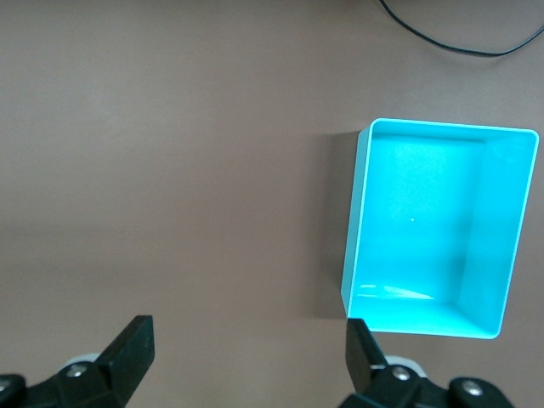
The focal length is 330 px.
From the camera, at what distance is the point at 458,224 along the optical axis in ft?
1.906

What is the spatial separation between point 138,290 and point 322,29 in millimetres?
550

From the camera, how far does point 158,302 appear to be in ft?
1.971

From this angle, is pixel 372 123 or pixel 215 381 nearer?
pixel 372 123

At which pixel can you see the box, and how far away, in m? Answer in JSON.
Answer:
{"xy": [510, 255], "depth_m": 0.496}

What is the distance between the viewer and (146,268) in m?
0.589

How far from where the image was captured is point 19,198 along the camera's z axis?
0.567 m

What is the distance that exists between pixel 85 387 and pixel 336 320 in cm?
56.3

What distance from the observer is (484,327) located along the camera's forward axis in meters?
0.526

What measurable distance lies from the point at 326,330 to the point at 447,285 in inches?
9.33

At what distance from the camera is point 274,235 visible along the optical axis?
0.581 metres

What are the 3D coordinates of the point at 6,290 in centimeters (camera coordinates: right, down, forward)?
(-48.8, 15.5, 59.5)

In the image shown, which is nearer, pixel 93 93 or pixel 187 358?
pixel 93 93

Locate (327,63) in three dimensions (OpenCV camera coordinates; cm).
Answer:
(8.7, -23.1, 53.3)

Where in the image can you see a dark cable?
[457,49]

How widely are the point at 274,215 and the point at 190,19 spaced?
346mm

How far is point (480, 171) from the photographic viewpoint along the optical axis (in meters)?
0.565

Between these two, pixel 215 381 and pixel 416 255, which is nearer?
pixel 416 255

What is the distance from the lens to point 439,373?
0.629m
